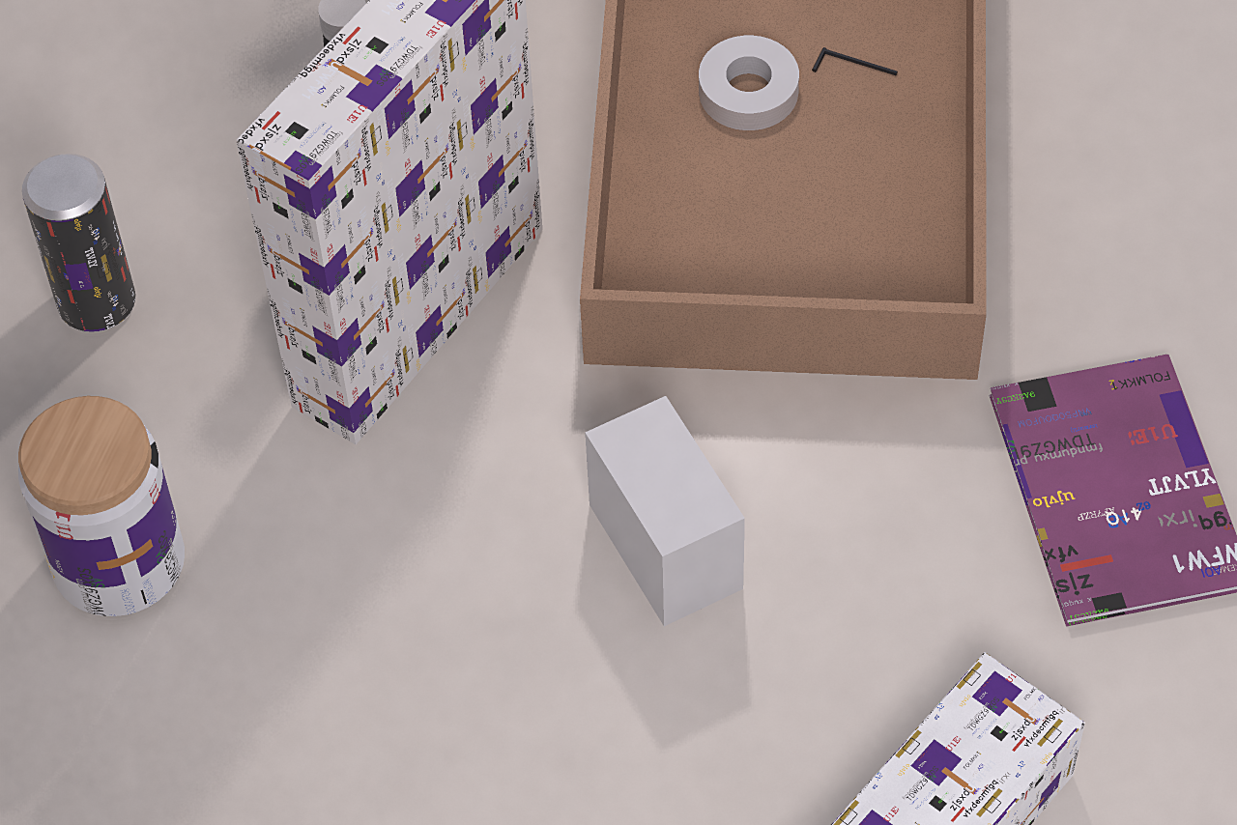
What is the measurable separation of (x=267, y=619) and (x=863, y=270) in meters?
0.467

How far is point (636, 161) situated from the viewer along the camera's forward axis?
210.2 cm

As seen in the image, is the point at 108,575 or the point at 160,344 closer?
the point at 108,575

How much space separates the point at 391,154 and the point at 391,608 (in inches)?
11.59

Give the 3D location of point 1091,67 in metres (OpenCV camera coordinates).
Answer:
(0.333, -0.244, 2.142)

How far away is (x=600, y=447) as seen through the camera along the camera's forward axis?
1.876m

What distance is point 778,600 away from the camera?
1.913m

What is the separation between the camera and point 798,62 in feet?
7.044

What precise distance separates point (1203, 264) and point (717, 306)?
34.6 centimetres

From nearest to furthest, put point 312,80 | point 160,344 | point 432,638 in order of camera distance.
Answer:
point 312,80, point 432,638, point 160,344

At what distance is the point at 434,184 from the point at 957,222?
38.7 cm

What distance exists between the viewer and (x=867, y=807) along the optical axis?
69.09 inches

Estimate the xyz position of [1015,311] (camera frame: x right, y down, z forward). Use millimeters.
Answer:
(265, -67, 2030)

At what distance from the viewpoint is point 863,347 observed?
77.84 inches

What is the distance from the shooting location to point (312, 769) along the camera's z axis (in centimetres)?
185.6

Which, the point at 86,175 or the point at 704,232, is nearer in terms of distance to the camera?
the point at 86,175

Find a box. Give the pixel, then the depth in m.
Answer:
[391, 195], 1.849 m

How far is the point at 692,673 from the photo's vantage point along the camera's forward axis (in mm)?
1886
